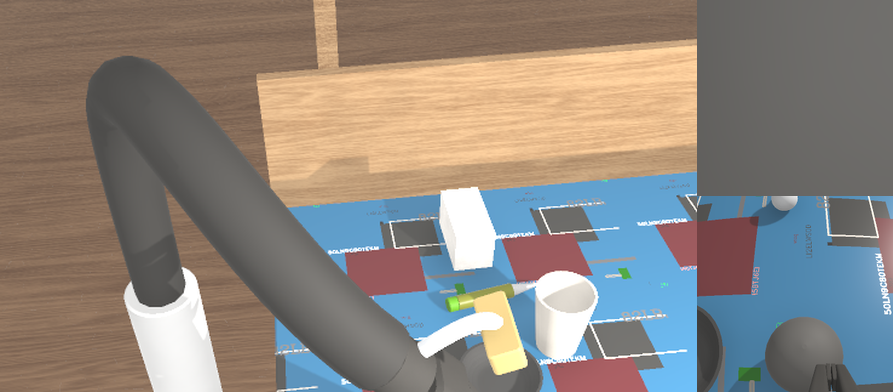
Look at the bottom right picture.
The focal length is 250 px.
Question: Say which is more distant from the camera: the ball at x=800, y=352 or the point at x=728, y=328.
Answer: The point at x=728, y=328.

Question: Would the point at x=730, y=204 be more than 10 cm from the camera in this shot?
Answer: Yes.

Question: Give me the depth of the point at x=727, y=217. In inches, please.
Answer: 10.7 in.

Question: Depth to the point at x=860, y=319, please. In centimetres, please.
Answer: 21.3 cm.

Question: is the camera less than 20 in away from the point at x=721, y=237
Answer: Yes.

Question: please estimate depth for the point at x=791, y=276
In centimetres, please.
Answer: 23.4 cm.

